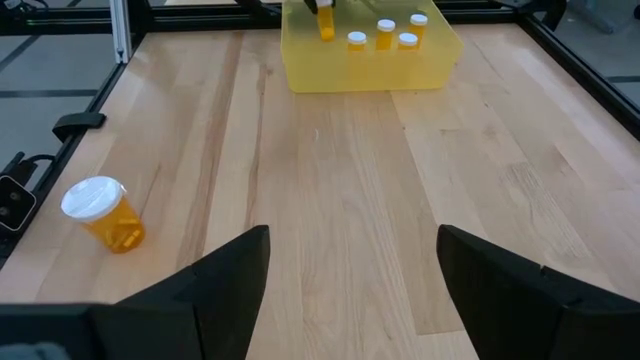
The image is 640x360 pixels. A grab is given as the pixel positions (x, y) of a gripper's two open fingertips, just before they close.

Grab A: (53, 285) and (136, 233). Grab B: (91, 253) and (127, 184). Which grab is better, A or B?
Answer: B

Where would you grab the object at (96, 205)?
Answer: [[71, 240], [142, 193]]

